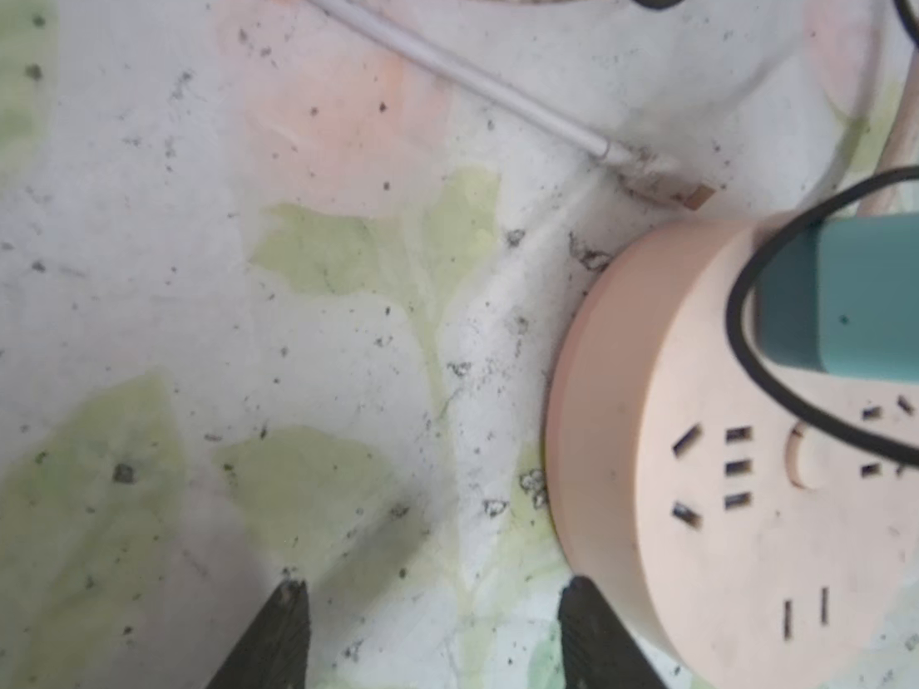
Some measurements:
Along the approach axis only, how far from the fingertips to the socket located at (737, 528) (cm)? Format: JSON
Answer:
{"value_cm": 2}
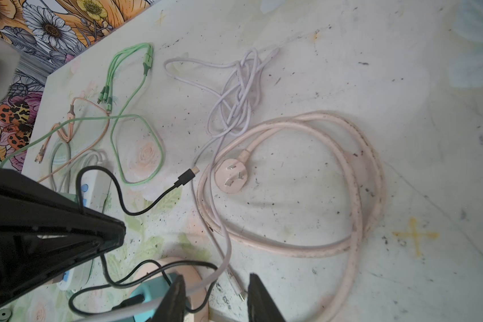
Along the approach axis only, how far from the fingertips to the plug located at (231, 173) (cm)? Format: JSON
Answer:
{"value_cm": 13}
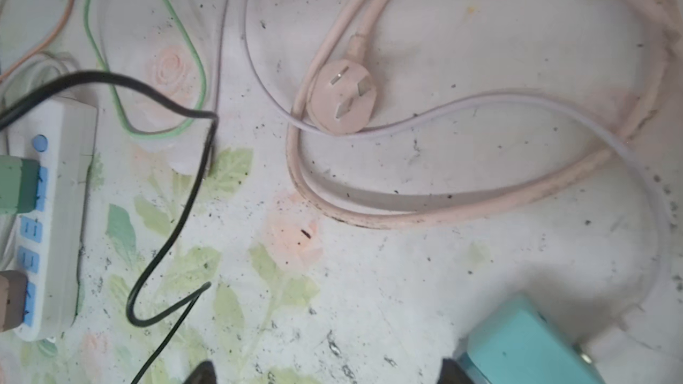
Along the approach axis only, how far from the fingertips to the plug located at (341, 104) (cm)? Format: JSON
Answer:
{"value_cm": 12}
